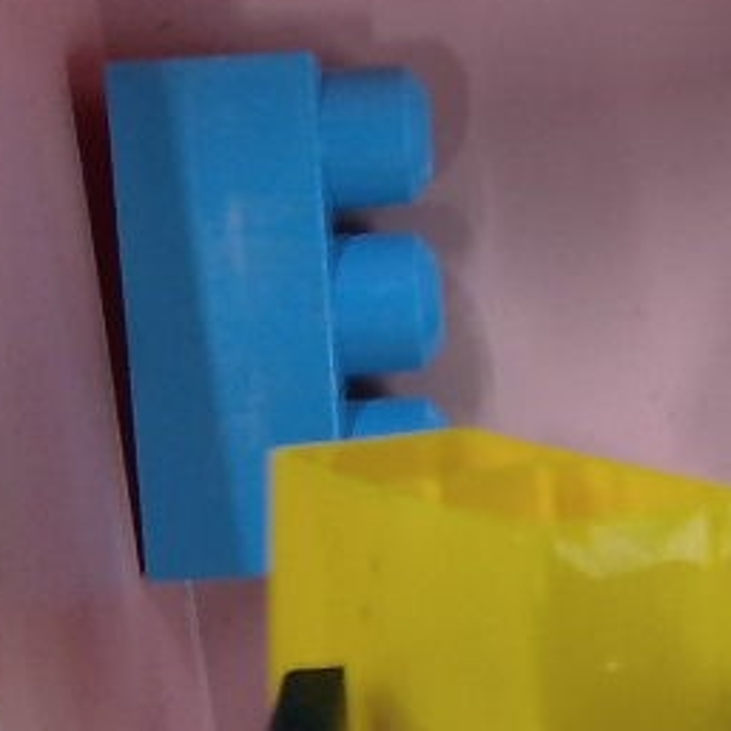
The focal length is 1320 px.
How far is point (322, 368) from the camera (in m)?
0.240
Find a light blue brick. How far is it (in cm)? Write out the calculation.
Location: (234, 311)
Endpoints: (123, 324), (441, 301)
Span in the image = √((441 - 123)² + (324 - 301)²) = 319 px
Physical span ≈ 5.8 cm
Depth = focal length × physical span / span in the image = 1320 × 5.8 / 319 = 24.0 cm
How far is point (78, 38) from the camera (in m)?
0.252
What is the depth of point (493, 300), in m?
0.274
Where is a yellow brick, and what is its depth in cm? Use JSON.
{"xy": [516, 664], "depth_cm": 13.1}
